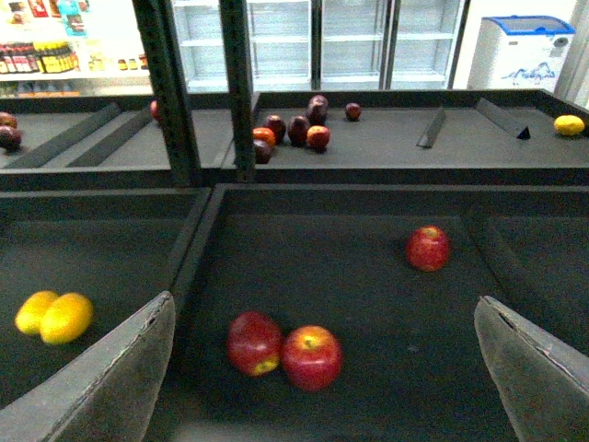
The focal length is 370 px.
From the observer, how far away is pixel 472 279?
700 millimetres

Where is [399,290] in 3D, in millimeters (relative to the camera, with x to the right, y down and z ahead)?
(195, 121, 681)

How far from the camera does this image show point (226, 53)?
2.398 feet

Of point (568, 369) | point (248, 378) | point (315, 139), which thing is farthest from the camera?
point (315, 139)

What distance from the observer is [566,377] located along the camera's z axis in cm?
7.0

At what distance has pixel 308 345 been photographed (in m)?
0.49

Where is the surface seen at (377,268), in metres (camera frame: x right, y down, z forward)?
(0.165, 0.086, 0.733)

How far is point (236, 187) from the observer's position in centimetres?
87.6

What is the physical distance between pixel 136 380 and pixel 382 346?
21.62 inches

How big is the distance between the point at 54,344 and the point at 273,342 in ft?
1.19

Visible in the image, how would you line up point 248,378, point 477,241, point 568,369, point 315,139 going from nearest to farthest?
point 568,369
point 248,378
point 477,241
point 315,139

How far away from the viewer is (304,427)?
476 mm

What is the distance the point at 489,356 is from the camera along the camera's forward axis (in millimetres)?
93

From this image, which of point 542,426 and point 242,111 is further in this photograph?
point 242,111

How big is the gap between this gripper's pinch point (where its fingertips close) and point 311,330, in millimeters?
439

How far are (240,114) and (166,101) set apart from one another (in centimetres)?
15.6

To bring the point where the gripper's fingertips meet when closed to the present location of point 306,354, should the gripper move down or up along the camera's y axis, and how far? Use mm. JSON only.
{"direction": "down", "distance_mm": 149}

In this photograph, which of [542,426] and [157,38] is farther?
[157,38]

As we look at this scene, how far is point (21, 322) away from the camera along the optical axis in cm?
58.0

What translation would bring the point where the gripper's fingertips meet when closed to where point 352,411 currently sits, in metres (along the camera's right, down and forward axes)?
(0.069, 0.229, 0.394)

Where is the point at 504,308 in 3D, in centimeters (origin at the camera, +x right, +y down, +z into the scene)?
(5.2, 2.1, 9.0)

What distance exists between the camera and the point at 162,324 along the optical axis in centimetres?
9.0

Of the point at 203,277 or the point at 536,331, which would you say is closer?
the point at 536,331

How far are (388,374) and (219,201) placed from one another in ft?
1.68

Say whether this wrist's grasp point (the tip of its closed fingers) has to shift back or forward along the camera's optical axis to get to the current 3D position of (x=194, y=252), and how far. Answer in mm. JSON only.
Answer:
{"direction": "forward", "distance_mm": 591}

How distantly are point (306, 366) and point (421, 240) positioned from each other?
0.34 m

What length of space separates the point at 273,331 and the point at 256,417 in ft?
0.37
